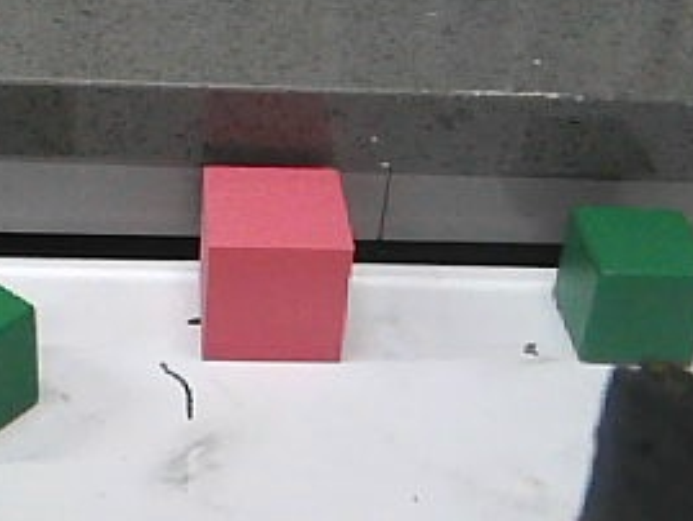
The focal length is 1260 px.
In this image, the depth of the spot at pixel 78,473 is roughly 47.4 cm.
distance from the spot at pixel 246,112 to the spot at pixel 222,357 is roughly 10.5 cm
Along the camera's viewing axis, the spot at pixel 258,367 is 53.4 cm out.
In this image, the depth of the spot at pixel 153,21 is roughly 57.9 cm.
distance from the spot at pixel 379,261 to the spot at pixel 645,101 is roughly 14.0 cm
In this image, the depth of the spot at pixel 645,101 is roughly 56.3 cm.
As the crow flies, the spot at pixel 78,473 to the spot at pixel 258,367 is 9.4 cm.
